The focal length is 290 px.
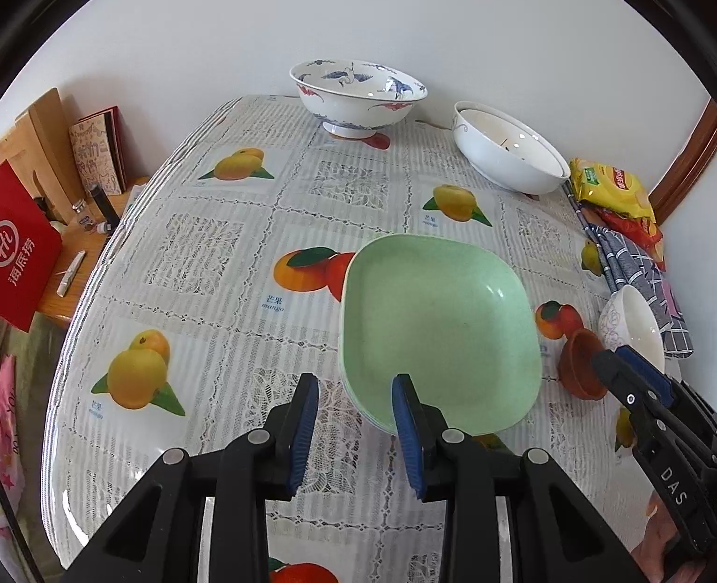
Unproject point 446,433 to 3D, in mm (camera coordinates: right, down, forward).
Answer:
(26, 42, 76)

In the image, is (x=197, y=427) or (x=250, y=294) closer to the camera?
(x=197, y=427)

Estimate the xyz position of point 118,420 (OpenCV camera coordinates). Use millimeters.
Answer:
(-173, 88, 137)

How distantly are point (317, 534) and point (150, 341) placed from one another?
0.180 m

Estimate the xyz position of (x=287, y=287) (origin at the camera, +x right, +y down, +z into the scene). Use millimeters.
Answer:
(-54, -4, 218)

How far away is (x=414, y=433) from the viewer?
7.8cm

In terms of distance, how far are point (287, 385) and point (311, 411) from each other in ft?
0.295

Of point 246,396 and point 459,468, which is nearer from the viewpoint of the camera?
point 459,468

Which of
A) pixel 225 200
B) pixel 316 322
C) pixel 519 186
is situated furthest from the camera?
pixel 519 186

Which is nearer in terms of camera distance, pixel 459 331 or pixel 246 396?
pixel 246 396

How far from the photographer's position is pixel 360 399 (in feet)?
0.483

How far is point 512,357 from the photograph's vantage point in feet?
0.635

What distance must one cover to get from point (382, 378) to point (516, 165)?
296 millimetres

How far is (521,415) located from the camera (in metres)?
0.154

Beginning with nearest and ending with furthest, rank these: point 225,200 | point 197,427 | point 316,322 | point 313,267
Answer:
point 197,427 → point 316,322 → point 313,267 → point 225,200

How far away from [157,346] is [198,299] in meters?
0.050

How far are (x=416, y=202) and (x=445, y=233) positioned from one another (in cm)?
4.5

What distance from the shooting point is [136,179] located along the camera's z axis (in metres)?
0.503

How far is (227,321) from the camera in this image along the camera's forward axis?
195 millimetres

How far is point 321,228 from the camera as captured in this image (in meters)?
0.253

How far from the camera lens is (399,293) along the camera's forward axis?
0.215 meters

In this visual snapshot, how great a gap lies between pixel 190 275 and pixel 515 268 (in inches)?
12.26

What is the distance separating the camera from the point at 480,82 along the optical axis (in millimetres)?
360
